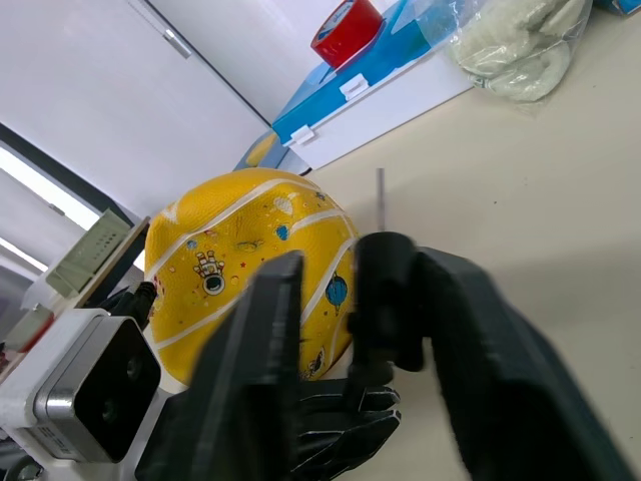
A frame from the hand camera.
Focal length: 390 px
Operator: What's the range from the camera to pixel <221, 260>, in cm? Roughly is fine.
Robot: 29
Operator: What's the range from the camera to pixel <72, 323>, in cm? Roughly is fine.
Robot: 15
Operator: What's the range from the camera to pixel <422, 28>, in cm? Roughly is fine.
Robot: 40
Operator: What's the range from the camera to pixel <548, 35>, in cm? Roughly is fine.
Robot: 33
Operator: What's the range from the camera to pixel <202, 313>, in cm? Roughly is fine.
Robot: 29
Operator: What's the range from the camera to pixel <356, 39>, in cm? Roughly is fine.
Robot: 52
